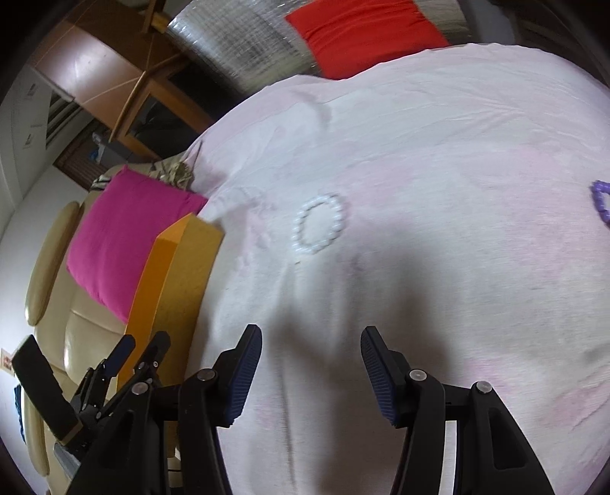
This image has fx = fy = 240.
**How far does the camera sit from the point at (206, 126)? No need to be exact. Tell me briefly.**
736 millimetres, roughly.

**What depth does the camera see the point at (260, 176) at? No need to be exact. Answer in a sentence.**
It's about 369 millimetres away.

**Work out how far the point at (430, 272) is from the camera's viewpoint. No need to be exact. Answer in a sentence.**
That's 144 millimetres.

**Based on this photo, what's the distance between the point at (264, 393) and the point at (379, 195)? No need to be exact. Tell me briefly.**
Looks like 200 millimetres.

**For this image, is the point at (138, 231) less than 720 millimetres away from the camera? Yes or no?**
yes

